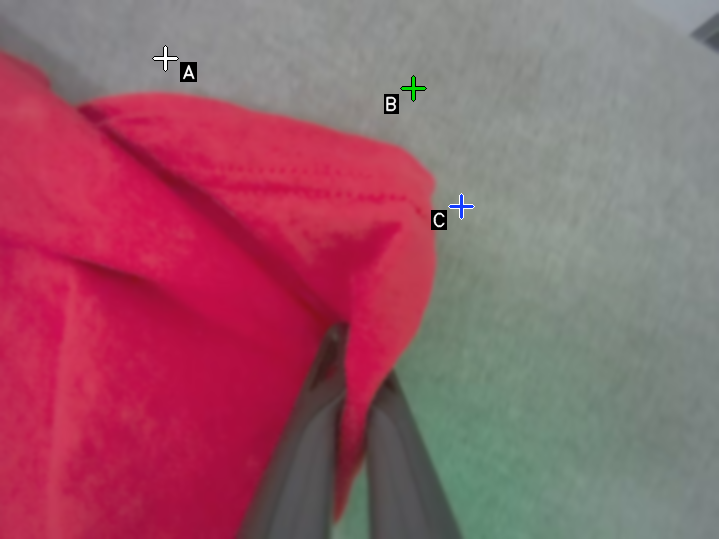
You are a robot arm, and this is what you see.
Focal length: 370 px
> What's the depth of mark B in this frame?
about 12.5 cm
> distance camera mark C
about 12.3 cm
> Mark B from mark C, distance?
about 4.3 cm
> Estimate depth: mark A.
about 11.4 cm
